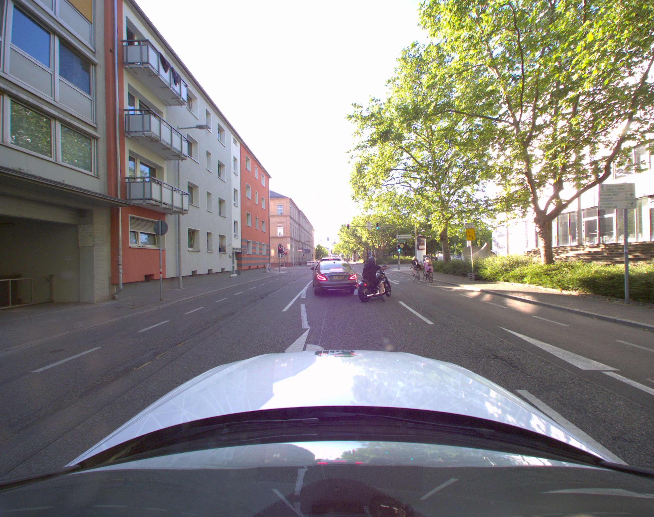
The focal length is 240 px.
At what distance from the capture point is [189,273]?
14.3 m

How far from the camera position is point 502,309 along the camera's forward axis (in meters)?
7.14

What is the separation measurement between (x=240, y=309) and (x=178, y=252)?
7.68 m

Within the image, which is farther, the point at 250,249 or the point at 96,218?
the point at 250,249

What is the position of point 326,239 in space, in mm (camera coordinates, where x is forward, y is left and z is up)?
(51863, 1048, 3558)

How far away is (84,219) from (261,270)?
20.0 metres

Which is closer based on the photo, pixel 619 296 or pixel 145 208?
pixel 619 296

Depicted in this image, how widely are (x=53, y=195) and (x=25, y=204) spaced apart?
76 centimetres

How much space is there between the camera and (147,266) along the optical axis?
11130 mm

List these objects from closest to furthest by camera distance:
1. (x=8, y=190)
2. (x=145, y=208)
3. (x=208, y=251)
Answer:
(x=8, y=190)
(x=145, y=208)
(x=208, y=251)

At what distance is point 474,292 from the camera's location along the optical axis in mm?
10861

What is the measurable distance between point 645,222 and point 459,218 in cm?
1215

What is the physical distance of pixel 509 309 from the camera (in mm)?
7213

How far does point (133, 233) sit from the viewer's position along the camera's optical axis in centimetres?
1101

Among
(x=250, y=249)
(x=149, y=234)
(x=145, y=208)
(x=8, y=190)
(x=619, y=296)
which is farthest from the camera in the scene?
(x=250, y=249)

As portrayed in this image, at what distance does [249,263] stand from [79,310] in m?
16.4

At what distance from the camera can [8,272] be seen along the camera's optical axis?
910cm

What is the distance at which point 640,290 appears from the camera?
23.2 ft

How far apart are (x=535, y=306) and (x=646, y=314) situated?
2136 millimetres

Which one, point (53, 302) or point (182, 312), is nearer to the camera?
point (182, 312)

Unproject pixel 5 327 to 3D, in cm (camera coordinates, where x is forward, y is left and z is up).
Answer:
(591, 787, -168)

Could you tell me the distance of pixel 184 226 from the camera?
45.7 feet

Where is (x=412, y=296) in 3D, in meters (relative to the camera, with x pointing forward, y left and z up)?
(9.77, -3.23, -1.54)
